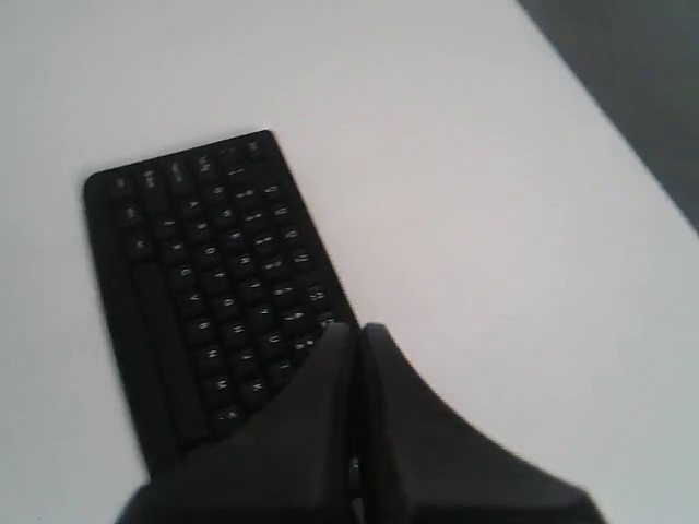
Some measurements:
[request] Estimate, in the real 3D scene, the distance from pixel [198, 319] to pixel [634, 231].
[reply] 13.6 inches
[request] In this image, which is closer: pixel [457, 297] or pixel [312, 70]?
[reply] pixel [457, 297]
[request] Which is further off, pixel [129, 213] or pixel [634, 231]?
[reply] pixel [634, 231]
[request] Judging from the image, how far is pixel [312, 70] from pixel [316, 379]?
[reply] 16.0 inches
